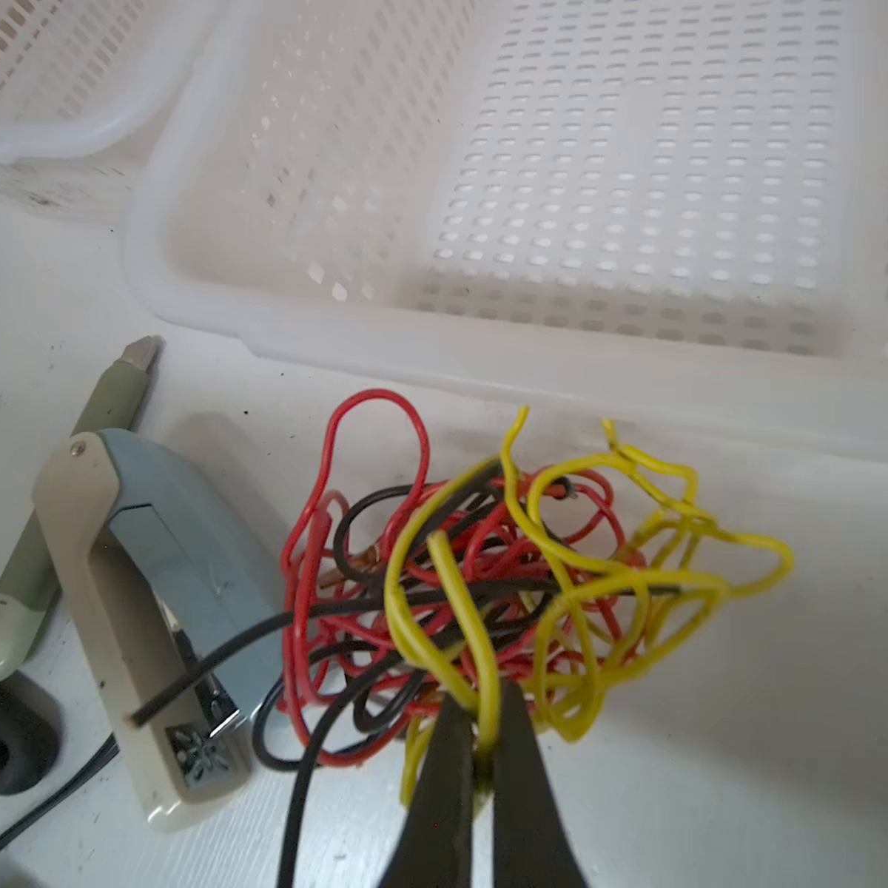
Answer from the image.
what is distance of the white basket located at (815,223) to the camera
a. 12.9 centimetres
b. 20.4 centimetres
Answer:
b.
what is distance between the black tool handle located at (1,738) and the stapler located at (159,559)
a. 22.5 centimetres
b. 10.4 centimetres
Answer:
b.
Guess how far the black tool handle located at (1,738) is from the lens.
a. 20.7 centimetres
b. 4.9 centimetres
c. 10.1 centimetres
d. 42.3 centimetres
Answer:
a.
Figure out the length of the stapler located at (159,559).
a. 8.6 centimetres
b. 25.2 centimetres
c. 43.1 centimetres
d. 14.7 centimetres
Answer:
d.
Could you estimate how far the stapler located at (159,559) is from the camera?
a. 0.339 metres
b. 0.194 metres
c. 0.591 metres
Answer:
b.
